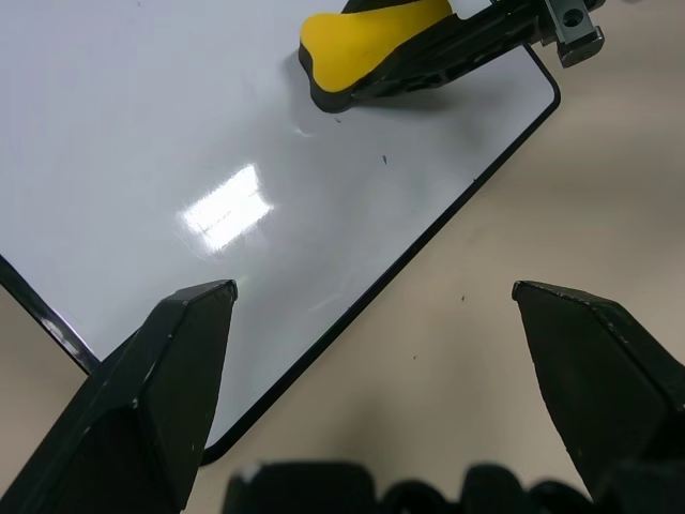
Question: Checking: how far is the point at (13, 273) from my camera right now?
(A) 32mm
(B) 234mm
(C) 62mm
(D) 121mm
Answer: D

Question: Is it more than 60mm from the camera to the point at (591, 42)?
(A) No
(B) Yes
Answer: B

Question: How far away does the eraser at (364, 42) sit from the point where this was shot?
(A) 43mm
(B) 331mm
(C) 167mm
(D) 85mm
Answer: C

Question: Of the point at (233, 267) and the point at (561, 288), is the latter farther from the camera?
(A) No
(B) Yes
Answer: A

Question: The point at (585, 315) closer than 50mm to the lens?
(A) No
(B) Yes
Answer: A

Question: Estimate the distance from the camera to the point at (191, 232).
(A) 95mm
(B) 147mm
(C) 61mm
Answer: B

Question: How far is the point at (632, 373) from where the picture was taken?
(A) 40mm
(B) 65mm
Answer: B

